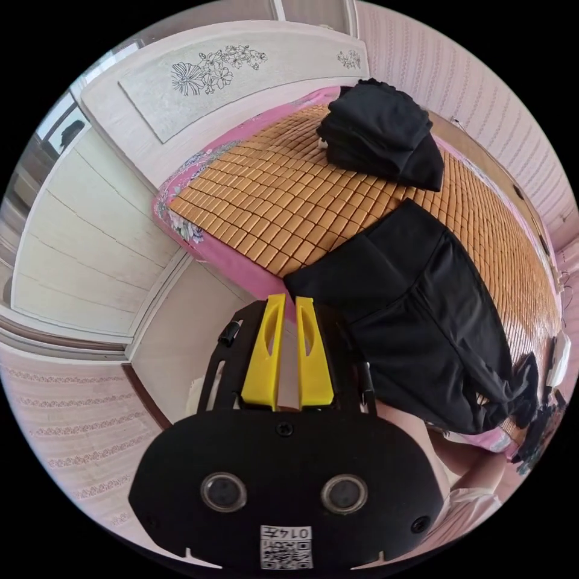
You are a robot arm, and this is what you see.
Work out how far the spot at pixel x=344, y=221 is from the camera's viewpoint. (Unit: millimeters) A rough figure will do. Don't use digits. Two hundred eighty-five millimetres
Which lies at a shorter distance from the camera: the spot at pixel x=289, y=422 or the spot at pixel x=321, y=193? The spot at pixel x=289, y=422
how much further back is the spot at pixel x=277, y=256 compared to the spot at pixel x=392, y=357
(Unit: millimeters) A rough figure will do. Don't use digits. Fifty-nine millimetres
Estimate, in the real 3D scene, the distance from the spot at pixel x=373, y=230 to the spot at pixel x=321, y=193. (Unit: millimeters) A rough figure will do. Don't use digits. One hundred thirty millimetres
how far is the spot at pixel x=392, y=357 from the spot at pixel x=277, y=256 in real life
(Unit: millimeters) A rough figure will do. Don't use digits. Two hundred forty-seven millimetres
What's the straight distance from the spot at pixel x=315, y=247 over to the spot at pixel x=289, y=422? (Unit: millimeters) A rough figure will do. Don't use digits. Two hundred sixty-four millimetres
